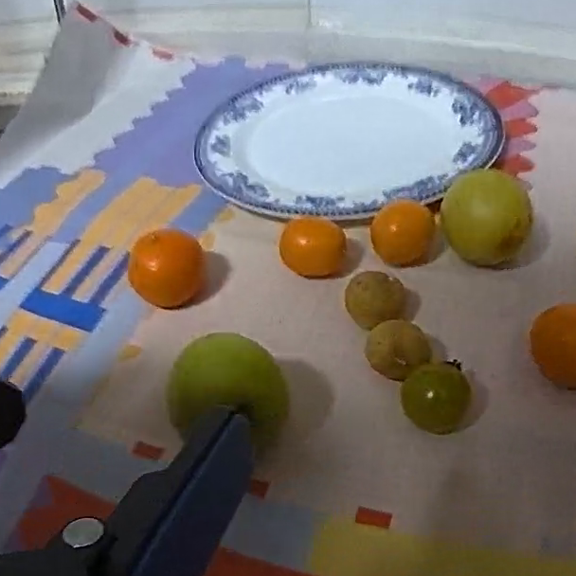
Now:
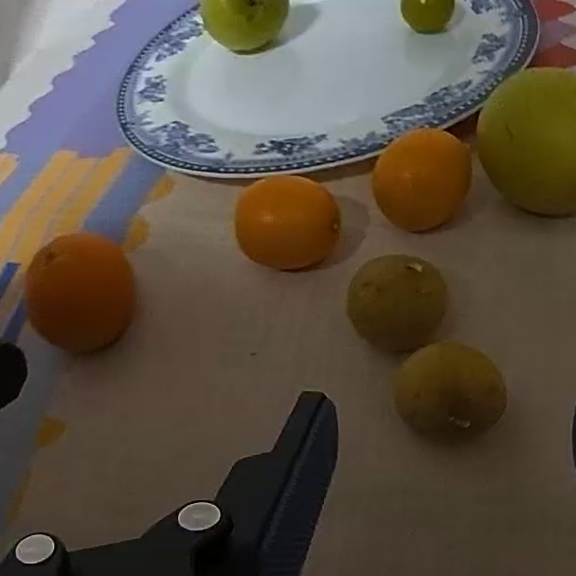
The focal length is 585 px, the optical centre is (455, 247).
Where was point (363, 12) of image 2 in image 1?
[381, 112]
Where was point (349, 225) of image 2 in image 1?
[351, 255]
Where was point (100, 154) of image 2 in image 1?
[178, 185]
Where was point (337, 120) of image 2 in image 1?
[352, 188]
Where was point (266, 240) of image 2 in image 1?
[299, 255]
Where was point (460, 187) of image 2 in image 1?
[426, 240]
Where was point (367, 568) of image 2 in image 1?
[332, 444]
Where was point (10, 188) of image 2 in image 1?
[101, 195]
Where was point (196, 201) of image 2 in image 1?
[250, 226]
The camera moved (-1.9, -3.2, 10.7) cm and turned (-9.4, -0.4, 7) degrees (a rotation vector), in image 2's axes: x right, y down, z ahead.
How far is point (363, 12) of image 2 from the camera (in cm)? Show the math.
Same point in image 1: (381, 112)
Lens distortion: too large to triangulate
Depth ≈ 31.2 cm
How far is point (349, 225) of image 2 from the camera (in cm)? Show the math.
Same point in image 1: (351, 255)
Lens distortion: small
Corrected for the turn = (351, 255) rotated by (9.4, 0.4, -7) degrees = (350, 171)
Disparity in y = 171 - 225 = -54 px
Pixels from centre = 171 - 247 = -76 px
Depth = (focal length * move down - pixels from centre * move ahead) / disparity = (585 * (-3.2) - (-76) * 10.7) / (-54) = (-1872 - (-813.2)) / (-54) = -1058.8 / (-54) = 19.6 cm
